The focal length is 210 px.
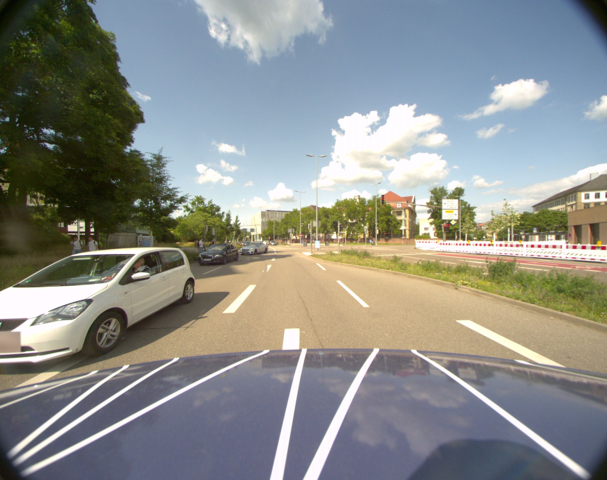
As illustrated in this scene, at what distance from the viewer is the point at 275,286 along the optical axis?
7.80 m

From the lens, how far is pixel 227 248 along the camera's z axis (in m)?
16.2

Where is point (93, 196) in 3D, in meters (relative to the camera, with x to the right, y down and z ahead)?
(-13.86, -2.97, 13.97)

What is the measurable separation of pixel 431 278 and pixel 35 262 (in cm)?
2077

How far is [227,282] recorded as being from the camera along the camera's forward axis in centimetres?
881

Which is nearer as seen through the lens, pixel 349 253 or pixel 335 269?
pixel 335 269

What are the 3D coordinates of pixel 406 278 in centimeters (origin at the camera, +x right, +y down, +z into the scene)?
(386, 135, 811)

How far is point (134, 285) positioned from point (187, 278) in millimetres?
1989

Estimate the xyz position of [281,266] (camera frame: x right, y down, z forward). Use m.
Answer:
(-1.48, 1.52, 13.66)

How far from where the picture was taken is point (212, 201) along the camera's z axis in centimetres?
6734

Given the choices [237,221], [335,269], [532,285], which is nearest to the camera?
[532,285]

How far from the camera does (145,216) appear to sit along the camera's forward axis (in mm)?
12184

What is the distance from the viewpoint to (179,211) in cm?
1386

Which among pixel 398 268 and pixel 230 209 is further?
pixel 230 209

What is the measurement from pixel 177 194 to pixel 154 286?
38.5 ft

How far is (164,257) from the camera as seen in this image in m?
4.86

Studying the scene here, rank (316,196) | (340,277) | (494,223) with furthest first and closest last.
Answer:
1. (494,223)
2. (316,196)
3. (340,277)

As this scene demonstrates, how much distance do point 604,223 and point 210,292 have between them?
3478 cm

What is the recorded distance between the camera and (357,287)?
720 centimetres

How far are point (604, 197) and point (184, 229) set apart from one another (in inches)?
5279

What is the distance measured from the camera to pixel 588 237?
2278cm

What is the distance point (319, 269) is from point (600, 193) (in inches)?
4830
